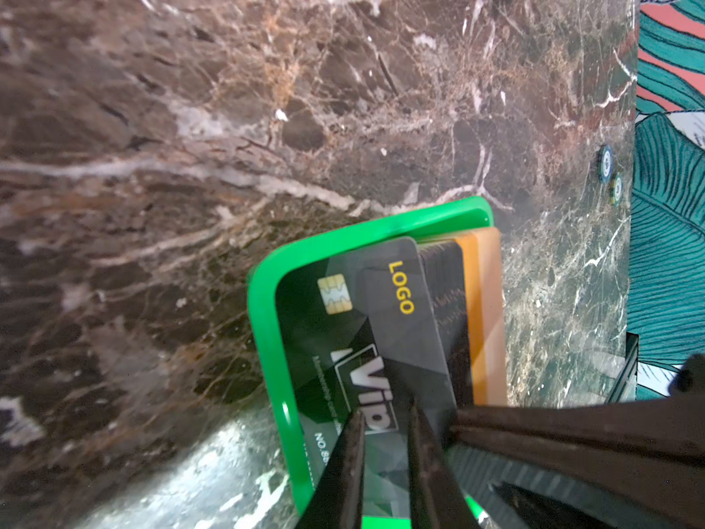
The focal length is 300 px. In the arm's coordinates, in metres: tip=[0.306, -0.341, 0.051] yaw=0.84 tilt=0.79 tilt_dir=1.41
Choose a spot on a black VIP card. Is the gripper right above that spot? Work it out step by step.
Black VIP card: at (330, 338)
Going straight down, the gripper lands at: (379, 425)
Offset right in the picture ≈ -0.011 m
Offset up in the picture ≈ 0.026 m
Picture right, in the arm's axes = (cos(yaw), sin(yaw)) = (cos(0.84), sin(0.84)) = (0.667, 0.745)
Picture up, in the arm's axes = (-sin(yaw), cos(yaw)) = (-0.745, 0.667)
Move = offset right × picture right + offset up × picture up = -0.011 × (0.667, 0.745) + 0.026 × (-0.745, 0.667) = (-0.027, 0.009) m
Target = tip + move = (0.306, -0.341) + (-0.027, 0.009) = (0.279, -0.332) m
Distance to move = √((-0.027)² + 0.009²) = 0.028 m
Lined up (within 0.02 m)? 0.028 ≥ 0.02, so no
